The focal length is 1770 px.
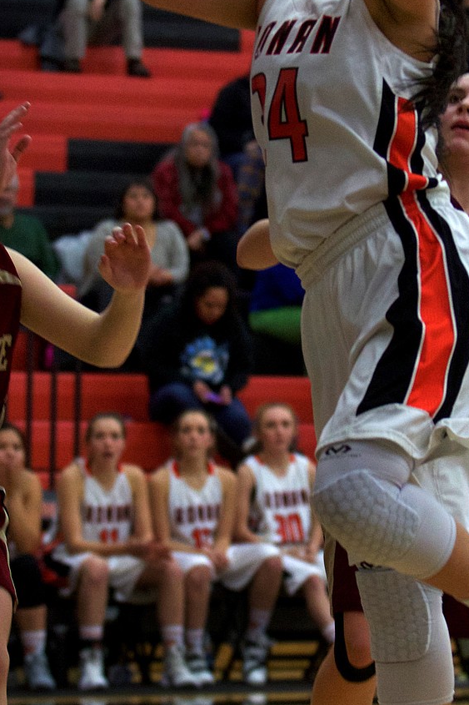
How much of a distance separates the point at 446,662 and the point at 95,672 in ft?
17.7

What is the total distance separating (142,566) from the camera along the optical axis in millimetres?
8414

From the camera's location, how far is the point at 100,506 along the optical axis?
8.59 m

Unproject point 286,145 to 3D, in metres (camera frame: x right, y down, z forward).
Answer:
(0.09, -0.36, 3.06)

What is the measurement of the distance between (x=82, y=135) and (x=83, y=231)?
1.21 metres

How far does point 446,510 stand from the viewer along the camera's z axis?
2.94 meters

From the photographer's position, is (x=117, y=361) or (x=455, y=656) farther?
(x=455, y=656)

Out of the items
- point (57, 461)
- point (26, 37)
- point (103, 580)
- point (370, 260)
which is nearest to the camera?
point (370, 260)

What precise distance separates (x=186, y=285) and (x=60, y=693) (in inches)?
92.8

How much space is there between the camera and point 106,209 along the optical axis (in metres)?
11.8

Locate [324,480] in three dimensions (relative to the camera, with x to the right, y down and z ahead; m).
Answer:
(0.14, 0.20, 2.78)

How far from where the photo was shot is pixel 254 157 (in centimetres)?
1098

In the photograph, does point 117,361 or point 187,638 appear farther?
point 187,638

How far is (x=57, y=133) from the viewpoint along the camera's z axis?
12.3 metres

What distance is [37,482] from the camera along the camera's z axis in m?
8.50

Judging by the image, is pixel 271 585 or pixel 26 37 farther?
pixel 26 37

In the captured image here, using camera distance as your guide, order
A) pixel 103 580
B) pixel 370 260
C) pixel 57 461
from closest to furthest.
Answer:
pixel 370 260
pixel 103 580
pixel 57 461

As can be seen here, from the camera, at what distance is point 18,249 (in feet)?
32.7

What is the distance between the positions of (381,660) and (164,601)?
17.6 ft

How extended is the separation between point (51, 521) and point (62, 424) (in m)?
1.03

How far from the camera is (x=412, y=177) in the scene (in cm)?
301

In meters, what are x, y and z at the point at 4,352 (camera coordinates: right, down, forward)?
(-0.43, 0.00, 3.34)

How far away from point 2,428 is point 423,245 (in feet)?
18.3
